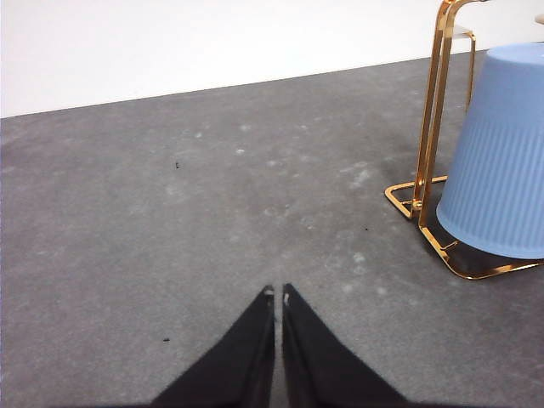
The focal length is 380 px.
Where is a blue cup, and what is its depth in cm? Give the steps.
Position in the image: (490, 207)
Opposite edges: (490, 50), (490, 252)
Apparent size = 252 - 50 = 202 px
Actual size: about 11.6 cm
Distance from the camera = focal length * actual size / apparent size = 380 * 11.6 / 202 = 21.8 cm
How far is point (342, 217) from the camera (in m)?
0.347
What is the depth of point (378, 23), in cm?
68.3
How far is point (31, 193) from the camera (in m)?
0.423
